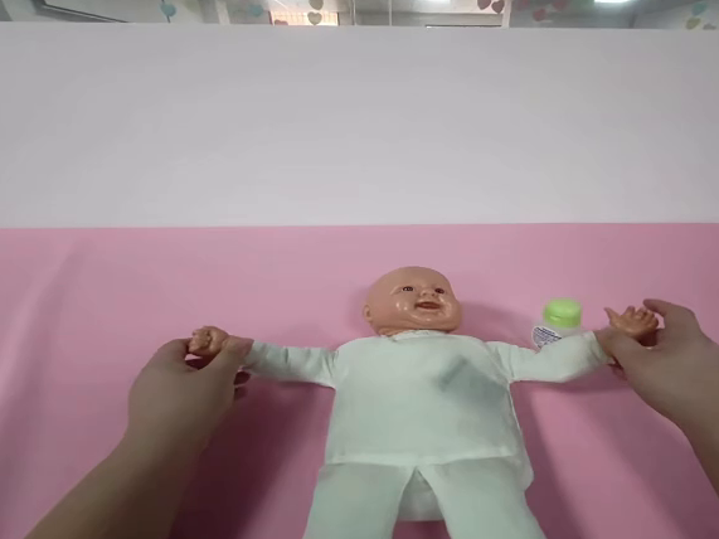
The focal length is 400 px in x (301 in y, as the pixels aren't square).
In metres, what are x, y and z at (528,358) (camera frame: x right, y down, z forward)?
(0.177, 0.123, 0.410)

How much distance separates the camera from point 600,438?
1.215 ft

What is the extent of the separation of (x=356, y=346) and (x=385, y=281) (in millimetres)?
105

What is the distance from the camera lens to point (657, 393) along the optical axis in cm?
30.0

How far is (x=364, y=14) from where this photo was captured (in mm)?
6798

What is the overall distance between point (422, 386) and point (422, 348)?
58 mm

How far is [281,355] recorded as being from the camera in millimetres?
458

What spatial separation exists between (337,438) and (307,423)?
0.08 metres

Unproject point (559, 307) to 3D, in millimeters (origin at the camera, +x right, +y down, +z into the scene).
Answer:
(228, 58, 435)

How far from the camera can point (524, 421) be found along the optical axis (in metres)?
0.41

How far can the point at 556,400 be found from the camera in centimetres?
41.6

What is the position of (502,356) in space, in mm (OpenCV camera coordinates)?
(155, 124, 424)

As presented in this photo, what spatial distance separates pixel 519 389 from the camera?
442mm

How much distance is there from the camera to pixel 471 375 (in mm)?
385

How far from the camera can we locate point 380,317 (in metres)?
0.46

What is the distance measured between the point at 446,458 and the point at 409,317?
0.17 m

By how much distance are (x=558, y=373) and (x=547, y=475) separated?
0.12m

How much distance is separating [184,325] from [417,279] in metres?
0.35
